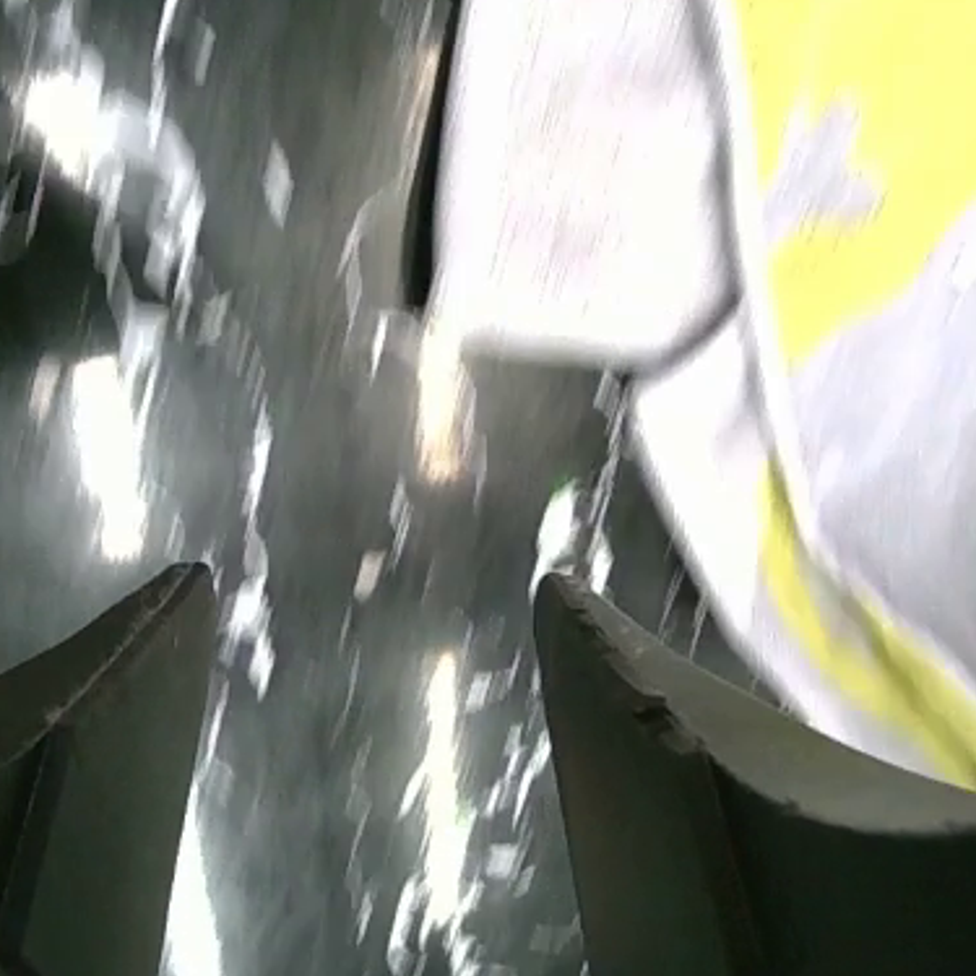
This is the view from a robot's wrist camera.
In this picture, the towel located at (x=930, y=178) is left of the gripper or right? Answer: Right, that's it.
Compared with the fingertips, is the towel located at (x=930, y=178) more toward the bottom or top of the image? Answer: The towel located at (x=930, y=178) is closer to the top edge than the fingertips.
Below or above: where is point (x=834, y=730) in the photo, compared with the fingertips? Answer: In the photo, point (x=834, y=730) is below the fingertips.
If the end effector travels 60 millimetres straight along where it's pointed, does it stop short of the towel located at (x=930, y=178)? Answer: Yep
